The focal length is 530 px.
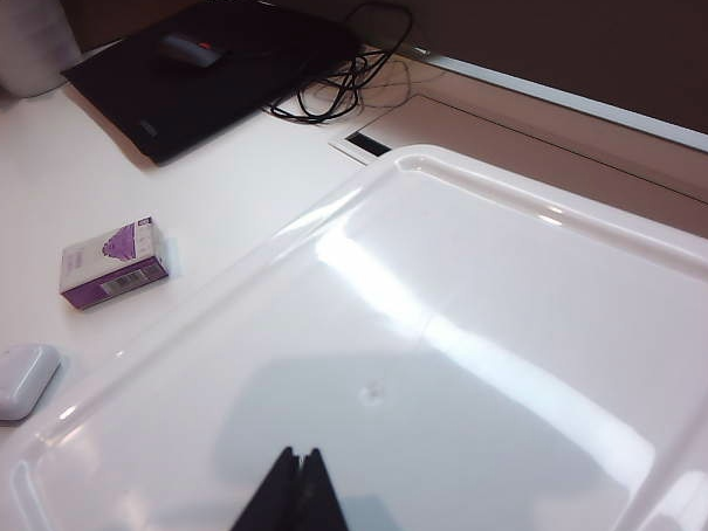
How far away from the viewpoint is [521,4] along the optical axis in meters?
0.415

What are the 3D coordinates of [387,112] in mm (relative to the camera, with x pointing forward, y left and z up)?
(521, -33, 150)

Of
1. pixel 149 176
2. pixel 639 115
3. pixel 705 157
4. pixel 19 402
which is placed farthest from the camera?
pixel 149 176

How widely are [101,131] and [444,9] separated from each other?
1.386 ft

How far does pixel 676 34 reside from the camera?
1.090 ft

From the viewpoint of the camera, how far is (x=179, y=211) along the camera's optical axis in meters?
0.483

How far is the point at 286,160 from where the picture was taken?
1.651 ft

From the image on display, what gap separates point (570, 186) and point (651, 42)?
0.104 m

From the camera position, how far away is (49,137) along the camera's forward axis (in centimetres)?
66.3

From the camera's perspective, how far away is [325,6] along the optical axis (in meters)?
0.648

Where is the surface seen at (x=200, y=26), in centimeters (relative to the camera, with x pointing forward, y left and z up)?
(74.8, 21.5, 33.5)

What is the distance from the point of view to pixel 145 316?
0.396 m

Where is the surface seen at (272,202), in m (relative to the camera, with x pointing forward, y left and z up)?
(0.459, 0.071, 0.054)

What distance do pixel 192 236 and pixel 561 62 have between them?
0.330 m

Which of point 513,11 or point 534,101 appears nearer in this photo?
point 513,11

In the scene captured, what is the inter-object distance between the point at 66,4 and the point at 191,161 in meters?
0.459

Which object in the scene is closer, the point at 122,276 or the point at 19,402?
the point at 19,402

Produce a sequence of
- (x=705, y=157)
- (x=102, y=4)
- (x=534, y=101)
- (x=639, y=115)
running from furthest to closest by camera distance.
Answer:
(x=102, y=4), (x=534, y=101), (x=639, y=115), (x=705, y=157)

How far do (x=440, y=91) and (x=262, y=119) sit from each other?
0.622 ft

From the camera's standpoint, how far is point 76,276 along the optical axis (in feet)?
1.319

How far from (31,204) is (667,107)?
58.4 cm

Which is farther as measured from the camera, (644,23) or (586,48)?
(586,48)

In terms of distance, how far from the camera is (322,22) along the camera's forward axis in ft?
2.166
